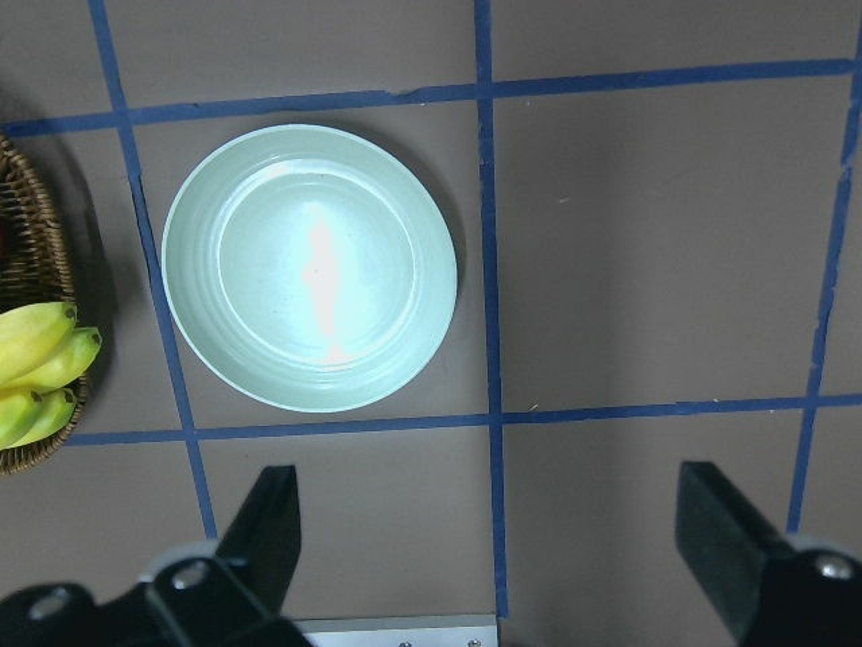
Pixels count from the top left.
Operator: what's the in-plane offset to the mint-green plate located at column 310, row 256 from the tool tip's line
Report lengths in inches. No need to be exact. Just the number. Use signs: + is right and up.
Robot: (-4, 1)
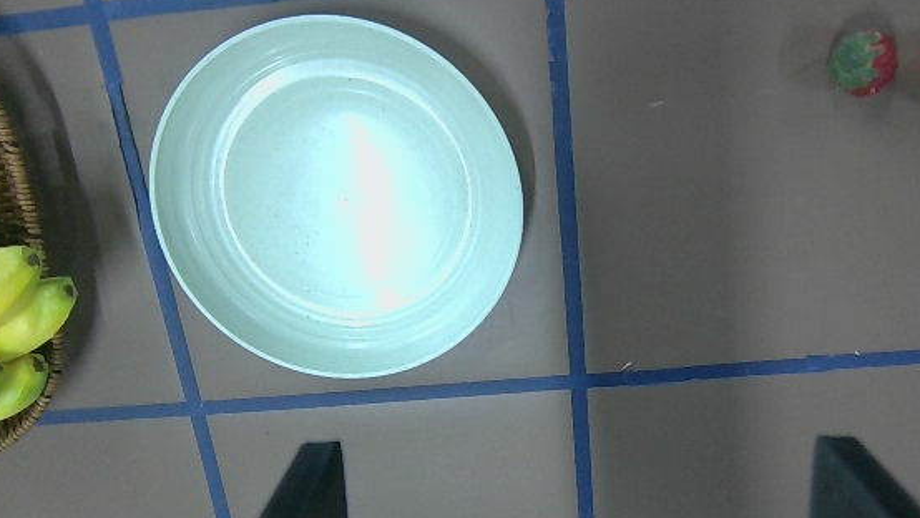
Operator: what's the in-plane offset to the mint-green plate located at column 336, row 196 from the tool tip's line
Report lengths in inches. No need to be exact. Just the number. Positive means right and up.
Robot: (-5, 1)
